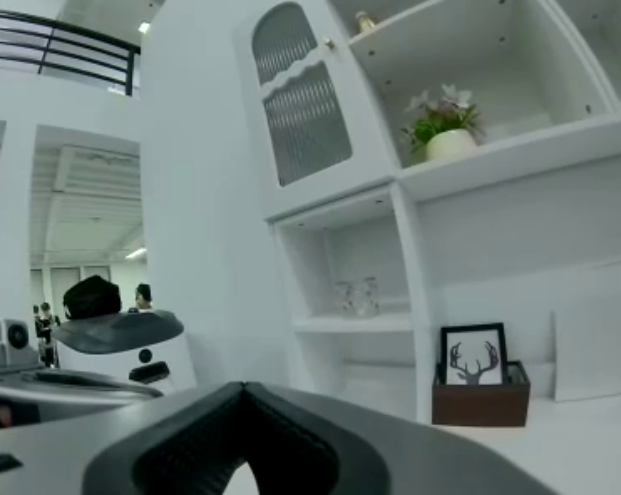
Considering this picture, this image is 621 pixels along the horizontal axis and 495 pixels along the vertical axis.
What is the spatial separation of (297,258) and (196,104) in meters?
1.130

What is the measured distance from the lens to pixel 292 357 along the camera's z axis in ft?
1.837

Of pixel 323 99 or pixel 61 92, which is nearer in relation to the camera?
pixel 323 99

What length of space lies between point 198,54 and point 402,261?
154.7 cm

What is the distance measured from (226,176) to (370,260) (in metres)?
0.705

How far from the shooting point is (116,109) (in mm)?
1468

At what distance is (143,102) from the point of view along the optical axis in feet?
5.355

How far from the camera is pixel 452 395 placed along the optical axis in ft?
1.526

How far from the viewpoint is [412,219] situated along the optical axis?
0.508 metres

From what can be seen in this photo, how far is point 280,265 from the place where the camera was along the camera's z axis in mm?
577

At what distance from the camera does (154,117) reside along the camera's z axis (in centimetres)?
148.3

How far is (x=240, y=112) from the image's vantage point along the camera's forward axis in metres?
0.990

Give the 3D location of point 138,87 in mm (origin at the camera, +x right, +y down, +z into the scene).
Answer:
(-1508, -1542, 1789)

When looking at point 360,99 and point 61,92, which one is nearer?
point 360,99

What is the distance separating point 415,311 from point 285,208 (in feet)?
1.086

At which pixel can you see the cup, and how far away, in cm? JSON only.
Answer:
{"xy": [357, 296], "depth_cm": 51.8}

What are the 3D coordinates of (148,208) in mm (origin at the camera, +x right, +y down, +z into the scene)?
(-1085, -287, 1478)

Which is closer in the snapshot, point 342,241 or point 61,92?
point 342,241
